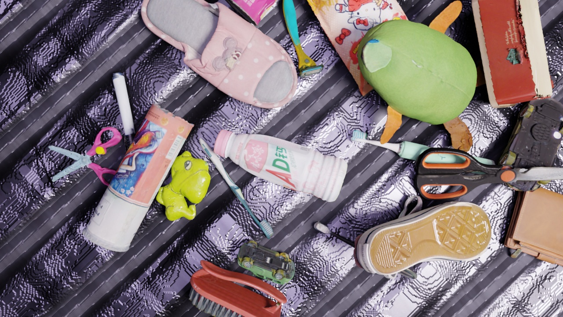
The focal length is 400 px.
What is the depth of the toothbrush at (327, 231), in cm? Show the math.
Opposite edges: (313, 224), (416, 277)
Physical size across the line of sight ~ 18.1 cm
Apparent size = sqrt((416 - 313)**2 + (277 - 224)**2) = 116 px
Depth = focal length * physical size / apparent size = 400 * 18.1 / 116 = 62.4 cm
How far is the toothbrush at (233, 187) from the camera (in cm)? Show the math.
Opposite edges: (198, 140), (271, 235)
Physical size across the line of sight ~ 18.7 cm
Apparent size = sqrt((271 - 198)**2 + (235 - 140)**2) = 120 px
Depth = focal length * physical size / apparent size = 400 * 18.7 / 120 = 62.3 cm
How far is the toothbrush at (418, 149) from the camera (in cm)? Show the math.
Opposite edges: (351, 132), (494, 164)
Physical size across the line of sight ~ 22.7 cm
Apparent size = sqrt((494 - 351)**2 + (164 - 132)**2) = 147 px
Depth = focal length * physical size / apparent size = 400 * 22.7 / 147 = 61.8 cm
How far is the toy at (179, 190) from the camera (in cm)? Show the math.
Opposite edges: (201, 159), (169, 220)
Physical size across the line of sight ~ 10.6 cm
Apparent size = sqrt((201 - 169)**2 + (220 - 159)**2) = 69 px
Depth = focal length * physical size / apparent size = 400 * 10.6 / 69 = 61.4 cm
